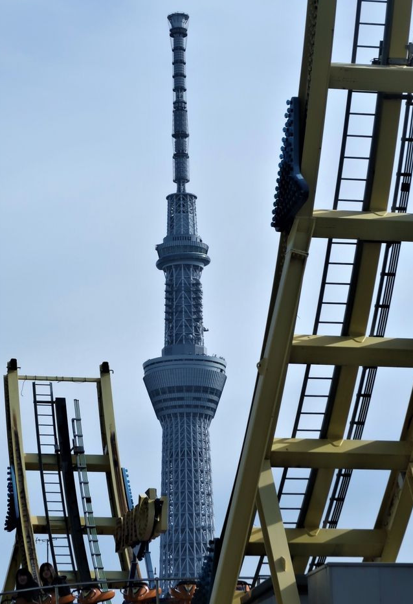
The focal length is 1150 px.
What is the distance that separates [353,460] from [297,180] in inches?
192

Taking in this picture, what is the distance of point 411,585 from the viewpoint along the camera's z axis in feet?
51.3

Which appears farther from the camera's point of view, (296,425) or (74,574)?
(74,574)

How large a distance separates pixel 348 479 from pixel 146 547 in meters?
8.13

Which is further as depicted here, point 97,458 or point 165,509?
point 97,458

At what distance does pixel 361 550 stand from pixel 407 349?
3.87 meters

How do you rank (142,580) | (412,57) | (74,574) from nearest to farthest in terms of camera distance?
(412,57) → (142,580) → (74,574)

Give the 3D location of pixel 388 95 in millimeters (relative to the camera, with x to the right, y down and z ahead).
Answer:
(2584, -2934, 16407)

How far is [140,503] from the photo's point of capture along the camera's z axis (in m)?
25.1

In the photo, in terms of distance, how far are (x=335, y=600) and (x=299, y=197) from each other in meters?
5.46

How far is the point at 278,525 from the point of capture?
54.6ft

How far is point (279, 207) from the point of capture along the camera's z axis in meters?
16.7

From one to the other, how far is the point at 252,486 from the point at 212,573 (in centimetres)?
253

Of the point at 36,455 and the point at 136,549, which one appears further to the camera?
the point at 36,455

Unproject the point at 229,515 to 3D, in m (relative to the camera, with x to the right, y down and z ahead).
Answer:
(0.35, 3.29, 17.80)

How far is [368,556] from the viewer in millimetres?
19139

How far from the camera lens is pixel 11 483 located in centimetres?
3337

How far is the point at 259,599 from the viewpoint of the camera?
19.1m

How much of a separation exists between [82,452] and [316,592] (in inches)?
667

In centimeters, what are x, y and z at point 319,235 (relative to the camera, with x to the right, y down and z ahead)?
(162, -95, 1653)

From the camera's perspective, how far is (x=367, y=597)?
1542cm

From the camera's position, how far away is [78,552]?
98.9ft

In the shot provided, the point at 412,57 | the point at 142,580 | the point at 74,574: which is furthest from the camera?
the point at 74,574
